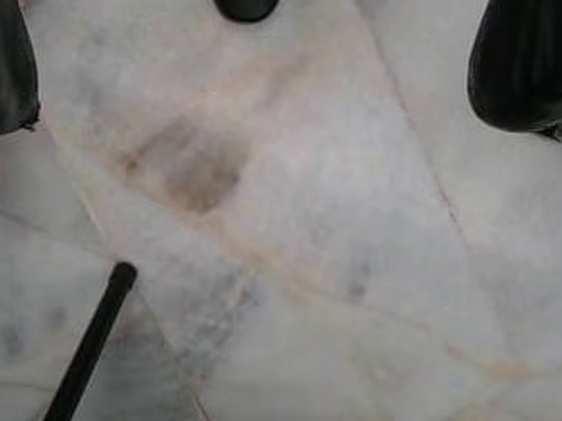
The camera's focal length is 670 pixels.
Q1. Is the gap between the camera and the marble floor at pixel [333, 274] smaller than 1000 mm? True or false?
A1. true

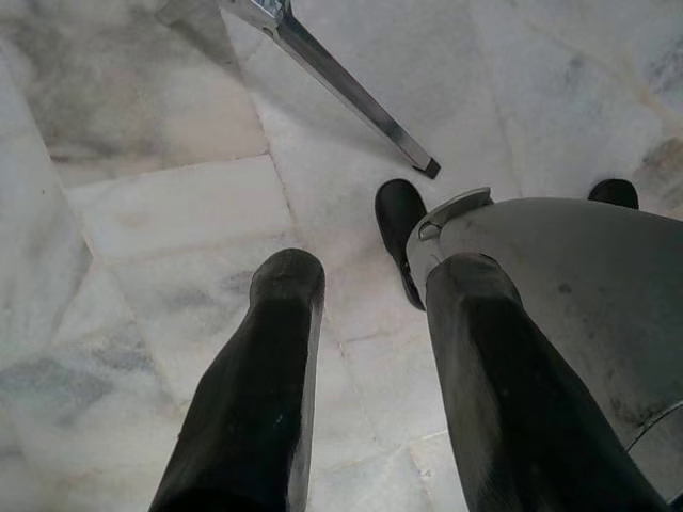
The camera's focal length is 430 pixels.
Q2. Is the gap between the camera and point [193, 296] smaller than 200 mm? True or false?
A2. false

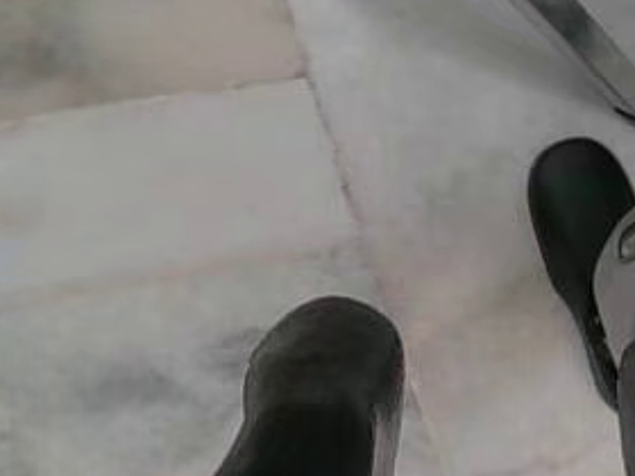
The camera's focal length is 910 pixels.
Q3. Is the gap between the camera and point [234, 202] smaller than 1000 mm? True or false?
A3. true

